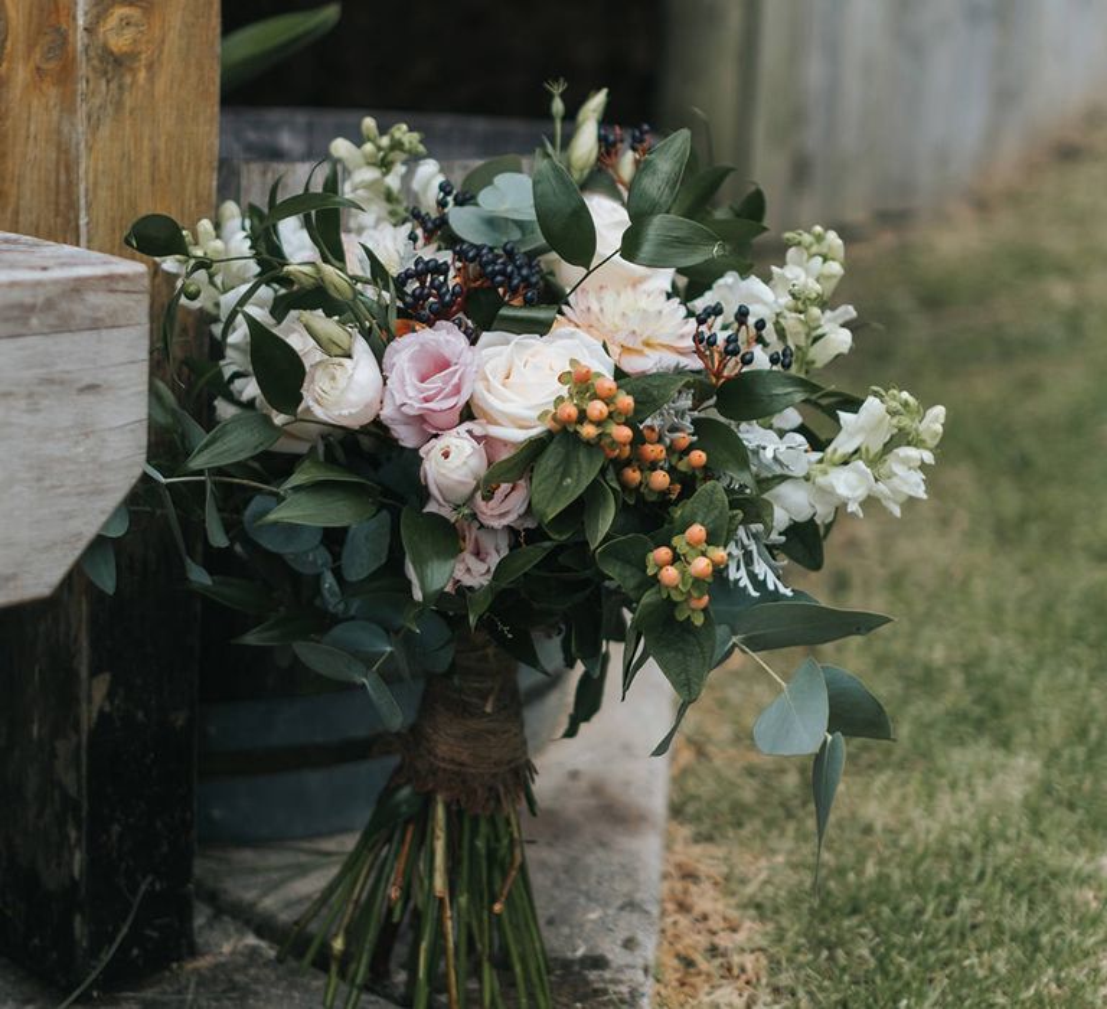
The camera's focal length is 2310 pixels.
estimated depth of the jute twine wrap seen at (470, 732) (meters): 1.192
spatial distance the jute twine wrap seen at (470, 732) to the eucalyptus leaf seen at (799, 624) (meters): 0.201
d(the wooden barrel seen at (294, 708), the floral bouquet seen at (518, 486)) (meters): 0.339
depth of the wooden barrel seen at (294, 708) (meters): 1.348
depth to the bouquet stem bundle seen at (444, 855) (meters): 1.181
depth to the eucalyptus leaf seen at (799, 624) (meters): 1.084
